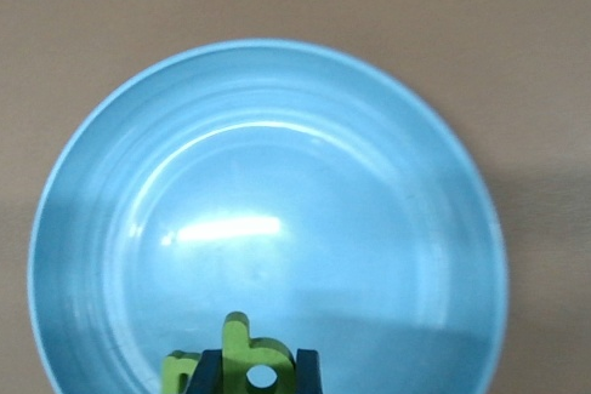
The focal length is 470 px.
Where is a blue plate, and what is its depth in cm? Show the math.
Position in the image: (268, 181)
Endpoints: (34, 228), (501, 240)
Apparent span = √((501 − 34)² + (240 − 228)²) = 467 px
Actual span ≈ 19.4 cm
Depth = focal length × actual span / apparent span = 470 × 19.4 / 467 = 19.5 cm
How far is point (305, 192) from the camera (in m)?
0.210
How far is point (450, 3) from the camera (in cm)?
20.3
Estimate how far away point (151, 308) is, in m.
0.221
